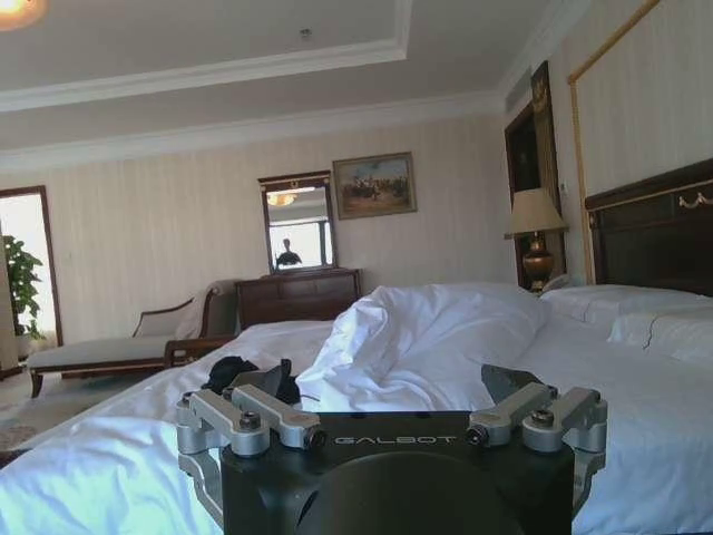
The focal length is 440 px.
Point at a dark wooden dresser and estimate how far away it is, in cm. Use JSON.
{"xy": [320, 294], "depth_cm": 399.0}
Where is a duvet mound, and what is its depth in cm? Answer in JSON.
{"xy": [407, 350], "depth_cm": 114.2}
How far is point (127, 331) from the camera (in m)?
4.580
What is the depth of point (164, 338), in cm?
408.0
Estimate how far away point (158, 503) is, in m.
0.806
